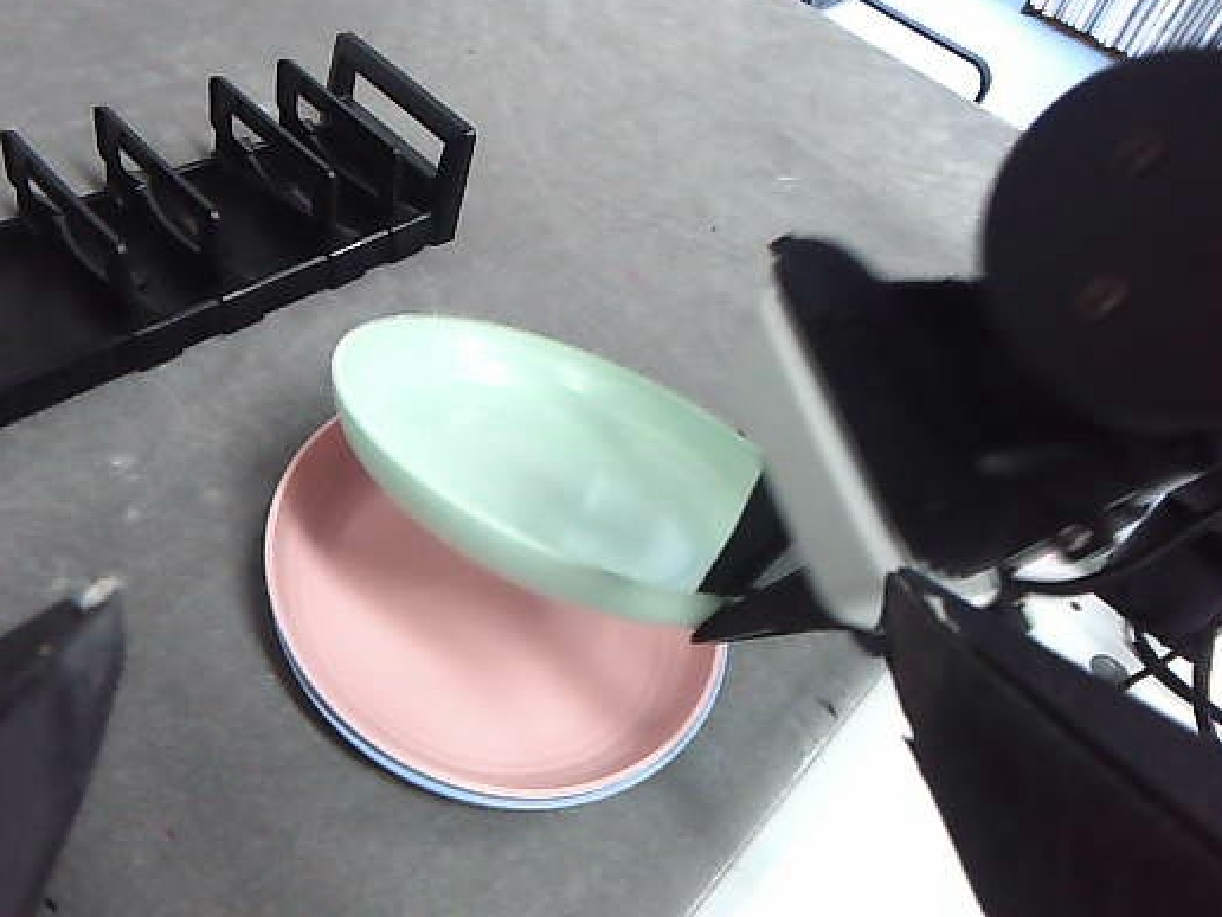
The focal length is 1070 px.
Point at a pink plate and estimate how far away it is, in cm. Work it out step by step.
Position in the image: (500, 690)
Opposite edges: (266, 533), (659, 763)
Size in the image = sqrt((659 - 266)**2 + (763 - 533)**2) = 455 px
Real size ~ 18.1 cm
Depth = focal length * real size / size in the image = 1070 * 18.1 / 455 = 42.6 cm
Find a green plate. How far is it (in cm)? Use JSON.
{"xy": [574, 477], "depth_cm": 46.4}
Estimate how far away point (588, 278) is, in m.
0.667
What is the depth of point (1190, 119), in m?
0.186
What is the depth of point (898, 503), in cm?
24.7
